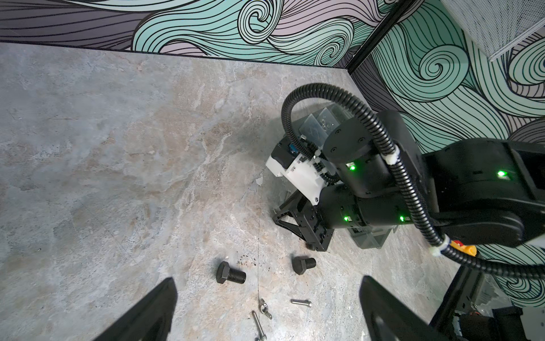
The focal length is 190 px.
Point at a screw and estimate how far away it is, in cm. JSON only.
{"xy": [307, 303], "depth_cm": 31.3}
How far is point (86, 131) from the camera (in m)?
0.284
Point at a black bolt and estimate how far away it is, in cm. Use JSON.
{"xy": [226, 274], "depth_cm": 26.6}
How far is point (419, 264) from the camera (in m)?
0.472
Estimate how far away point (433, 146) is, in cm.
64.4
